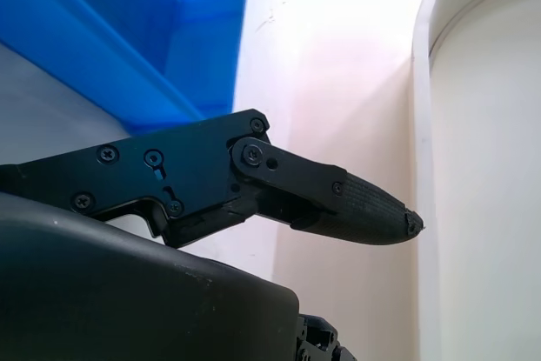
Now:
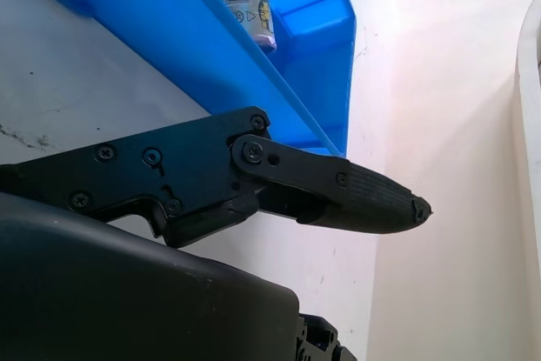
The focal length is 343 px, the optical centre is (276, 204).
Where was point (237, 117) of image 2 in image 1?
on the gripper
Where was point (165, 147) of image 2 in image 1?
on the gripper
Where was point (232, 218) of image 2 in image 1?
on the gripper
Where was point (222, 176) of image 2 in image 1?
on the gripper
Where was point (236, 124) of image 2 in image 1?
on the gripper
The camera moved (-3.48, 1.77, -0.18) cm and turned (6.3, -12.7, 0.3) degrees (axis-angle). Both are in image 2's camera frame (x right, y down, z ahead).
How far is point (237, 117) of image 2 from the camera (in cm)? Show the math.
In image 1: it moves with the camera, so can't triangulate
Depth: about 8.4 cm
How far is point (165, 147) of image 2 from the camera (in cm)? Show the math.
In image 1: it moves with the camera, so can't triangulate
Depth: about 7.5 cm
